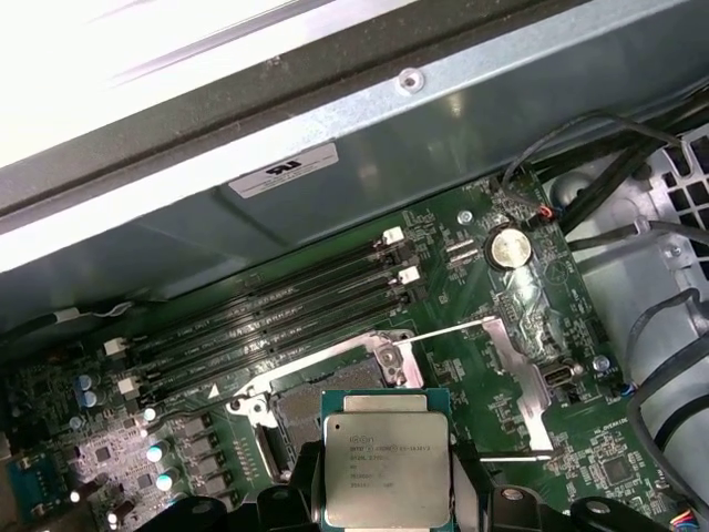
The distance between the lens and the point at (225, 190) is 11.7 cm.
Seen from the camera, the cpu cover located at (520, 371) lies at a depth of 21.7 cm.
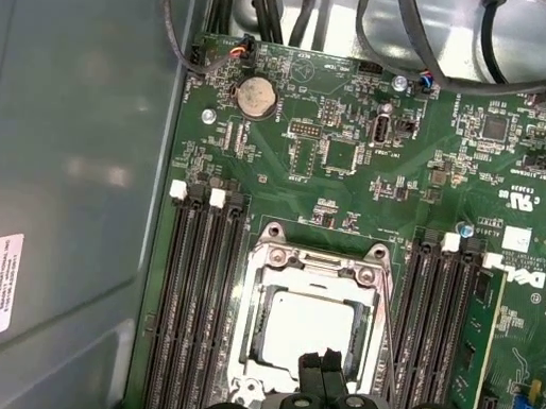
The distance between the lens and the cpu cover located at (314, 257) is 21.4 cm.
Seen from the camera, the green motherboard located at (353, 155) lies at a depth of 21.6 cm.
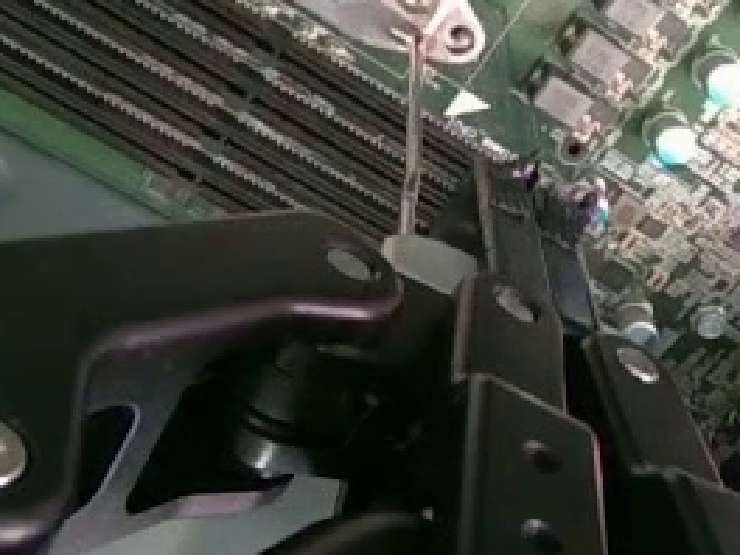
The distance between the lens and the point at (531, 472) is 9.1 cm.
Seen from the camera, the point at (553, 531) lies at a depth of 8.6 cm.
